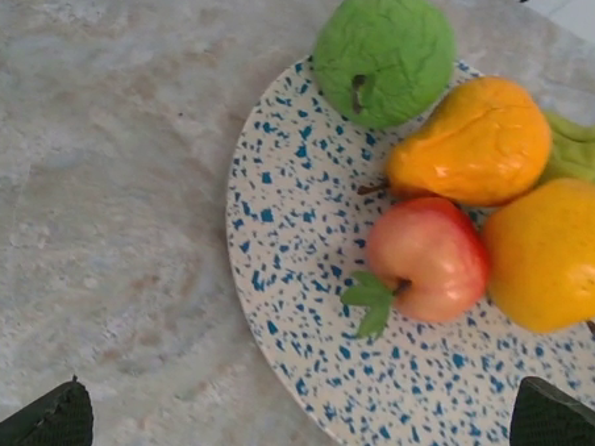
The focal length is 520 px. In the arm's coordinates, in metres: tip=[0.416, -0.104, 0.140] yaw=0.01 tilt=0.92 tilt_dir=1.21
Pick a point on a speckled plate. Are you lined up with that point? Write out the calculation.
Speckled plate: pixel (417, 399)
Spot straight below the gripper: (163, 415)
Error right in the picture ≈ 0.123 m
Error up in the picture ≈ 0.007 m
Picture right, in the arm's axes = (cos(yaw), sin(yaw)) = (cos(0.01), sin(0.01)) = (1.000, 0.010)
Picture up, in the arm's axes = (-sin(yaw), cos(yaw)) = (-0.010, 1.000)
Move = error right · picture right + error up · picture up = 0.123 · (1.000, 0.010) + 0.007 · (-0.010, 1.000) = (0.123, 0.008) m
Goal = tip + move = (0.416, -0.104) + (0.123, 0.008) = (0.539, -0.096) m
Length of the move = √(0.123² + 0.008²) = 0.123 m
Lined up (within 0.02 m)? 0.123 ≥ 0.02, so no
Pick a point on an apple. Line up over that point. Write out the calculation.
Apple: pixel (425, 253)
Spot straight below the gripper: (163, 415)
Error right in the picture ≈ 0.098 m
Error up in the picture ≈ 0.066 m
Picture right, in the arm's axes = (cos(yaw), sin(yaw)) = (cos(0.01), sin(0.01)) = (1.000, 0.010)
Picture up, in the arm's axes = (-sin(yaw), cos(yaw)) = (-0.010, 1.000)
Move = error right · picture right + error up · picture up = 0.098 · (1.000, 0.010) + 0.066 · (-0.010, 1.000) = (0.097, 0.067) m
Goal = tip + move = (0.416, -0.104) + (0.097, 0.067) = (0.513, -0.037) m
Length of the move = √(0.097² + 0.067²) = 0.118 m
Lined up already (within 0.02 m)? 0.118 ≥ 0.02, so no
